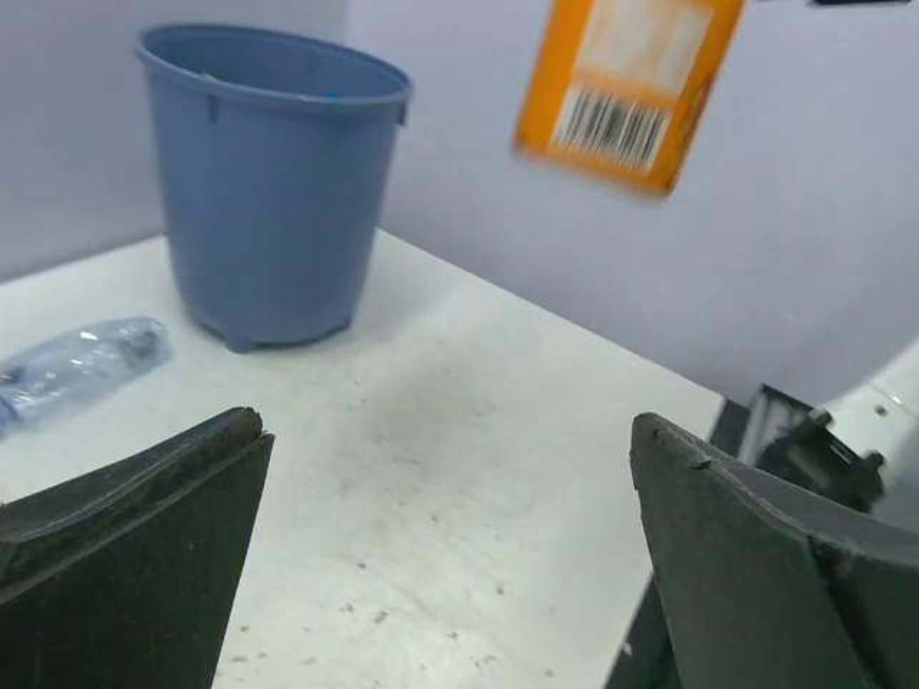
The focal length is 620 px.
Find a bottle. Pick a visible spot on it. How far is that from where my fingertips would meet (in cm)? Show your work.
Where the fingertips would meet: at (444, 423), depth ≈ 14.9 cm
Bottle: at (69, 369), depth ≈ 53.4 cm
Ahead = object depth - fingertip depth = 53.4 - 14.9 = 38.5 cm
Right of the fingertips ≈ -33.9 cm
Down from the fingertips ≈ -0.2 cm
Straight-line distance = sqrt(ahead^2 + right^2 + down^2) = sqrt(38.5^2 + (-33.9)^2 + (-0.2)^2) = 51.3 cm
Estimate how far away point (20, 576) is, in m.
0.068
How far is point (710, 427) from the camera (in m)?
0.726
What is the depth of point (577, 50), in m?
0.185
